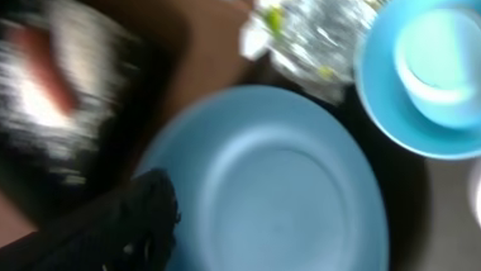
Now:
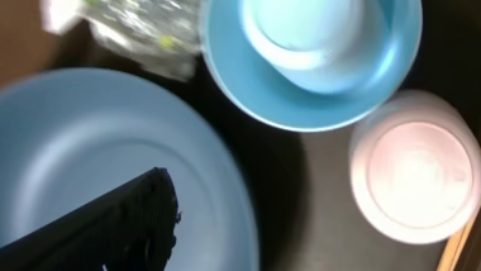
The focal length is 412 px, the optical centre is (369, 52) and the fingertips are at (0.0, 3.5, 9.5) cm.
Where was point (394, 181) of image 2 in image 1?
out of view
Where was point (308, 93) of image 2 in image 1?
[438, 125]
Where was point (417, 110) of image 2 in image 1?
out of view
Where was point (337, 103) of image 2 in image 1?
[463, 137]
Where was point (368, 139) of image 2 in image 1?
out of view
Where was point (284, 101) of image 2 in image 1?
[417, 130]
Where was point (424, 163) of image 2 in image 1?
out of view
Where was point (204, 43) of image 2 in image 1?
[357, 75]
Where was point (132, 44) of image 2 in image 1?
[299, 71]
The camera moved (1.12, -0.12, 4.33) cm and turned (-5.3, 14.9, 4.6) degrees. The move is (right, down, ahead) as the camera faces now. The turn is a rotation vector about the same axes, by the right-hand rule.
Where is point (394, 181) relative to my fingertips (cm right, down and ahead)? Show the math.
Match in image 1: out of view, so can't triangulate
Estimated depth ≈ 17.3 cm
Right of the camera = (x - centre x) · depth / focal length = (394 - 369) · 17.3 / 412 = 1.0 cm
Down from the camera = (y - centre y) · depth / focal length = (181 - 52) · 17.3 / 412 = 5.4 cm
From the fingertips = (right, down, depth) - fingertips = (1.0, 5.4, 17.3) - (0.0, 3.5, 9.5) = (1.0, 1.9, 7.8) cm
If I closed now, would that point be between the fingertips? no
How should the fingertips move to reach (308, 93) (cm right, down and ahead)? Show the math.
Match in image 1: (438, 125)
Lens distortion: small
With the camera's turn undone = (438, 125) rotated by (5.3, -14.9, -4.6) degrees = (334, 84)
Parallax in x = 334 - 308 = 26 px
Pixels from centre = 334 - 369 = -35 px
Depth = (focal length · move right - pixels from centre · move ahead) / parallax = (412 · 1.12 - (-35) · 4.33) / 26 = (461.44 - (-151.55)) / 26 = 612.99 / 26 = 23.6 cm
Right of the camera = (x - centre x) · depth / focal length = (308 - 369) · 23.6 / 412 = -3.5 cm
Down from the camera = (y - centre y) · depth / focal length = (93 - 52) · 23.6 / 412 = 2.3 cm
From the fingertips = (right, down, depth) - fingertips = (-3.5, 2.3, 23.6) - (0.0, 3.5, 9.5) = (-3.5, -1.2, 14.1) cm
If I closed now, would that point be between the fingertips? no
